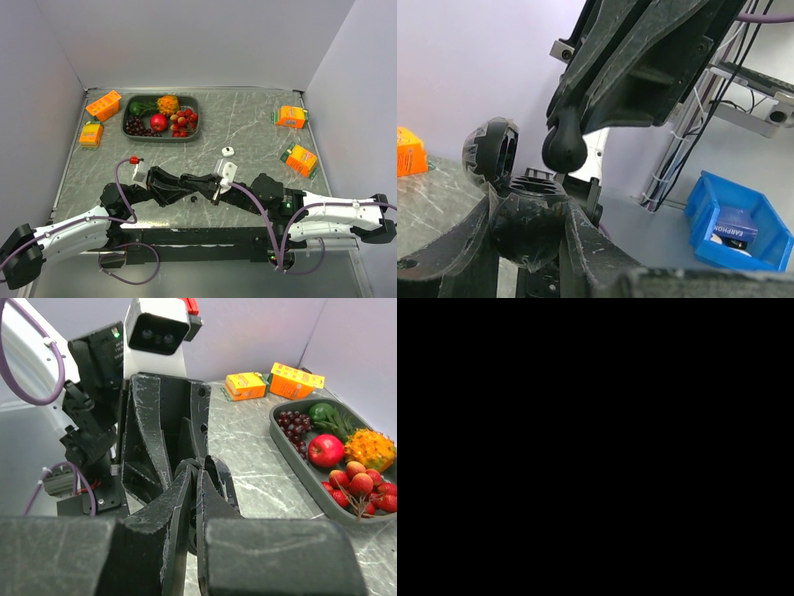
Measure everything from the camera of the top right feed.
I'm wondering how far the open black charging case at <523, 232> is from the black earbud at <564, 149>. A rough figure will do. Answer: 0.03 m
